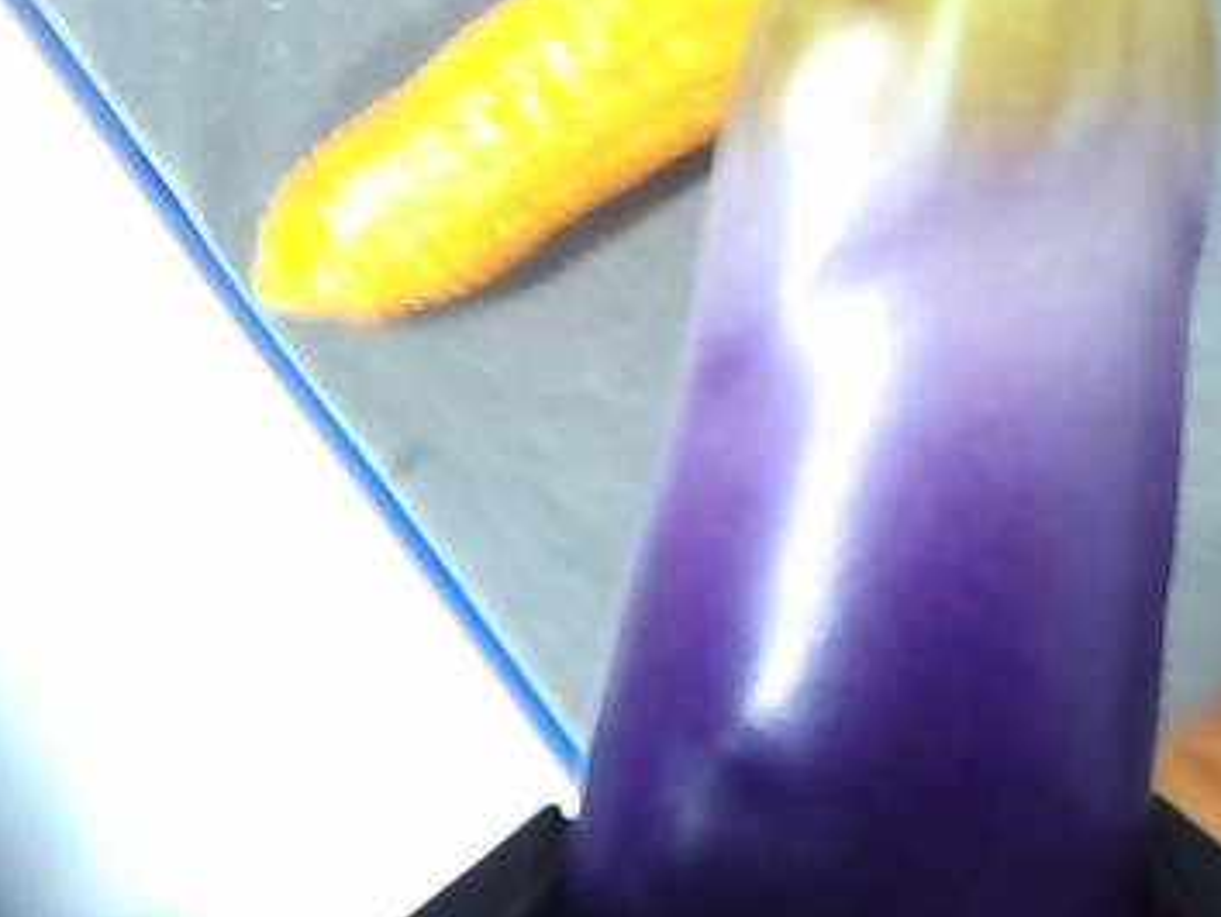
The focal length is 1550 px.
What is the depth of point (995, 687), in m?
0.089
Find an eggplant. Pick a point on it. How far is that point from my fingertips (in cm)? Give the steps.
Where the fingertips would meet: at (853, 851), depth ≈ 12.3 cm
Eggplant: at (857, 887), depth ≈ 8.7 cm
Ahead = object depth − fingertip depth = 8.7 − 12.3 = -3.6 cm
Right of the fingertips ≈ 0.0 cm
Down from the fingertips ≈ -0.7 cm
Straight-line distance = √(ahead² + right² + down²) = √((-3.6)² + 0.0² + (-0.7)²) = 3.7 cm
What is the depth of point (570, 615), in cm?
33.3
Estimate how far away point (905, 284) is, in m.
0.092
